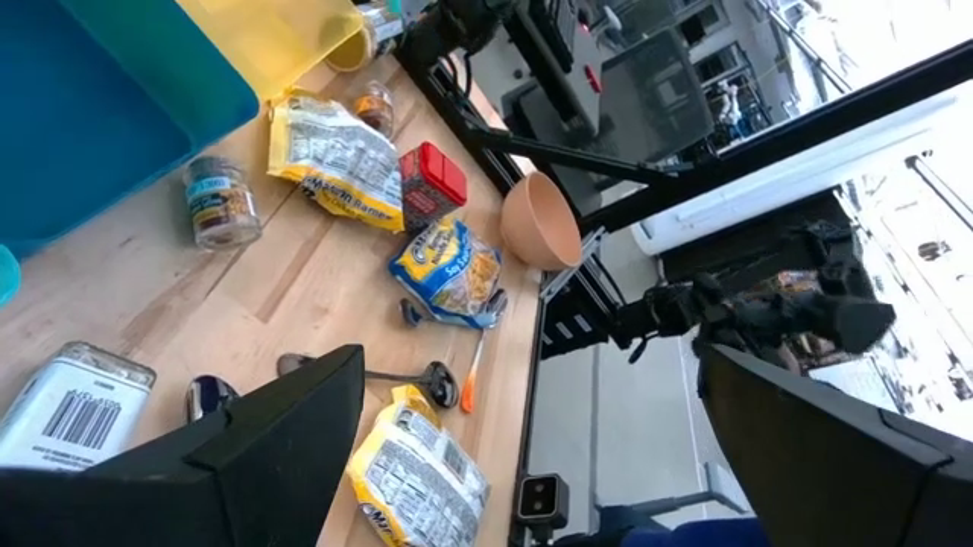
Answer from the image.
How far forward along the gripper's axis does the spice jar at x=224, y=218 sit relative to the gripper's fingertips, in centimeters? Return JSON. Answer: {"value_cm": 22}
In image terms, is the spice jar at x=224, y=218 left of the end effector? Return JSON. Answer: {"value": true}
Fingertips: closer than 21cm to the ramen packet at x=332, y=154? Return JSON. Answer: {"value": false}
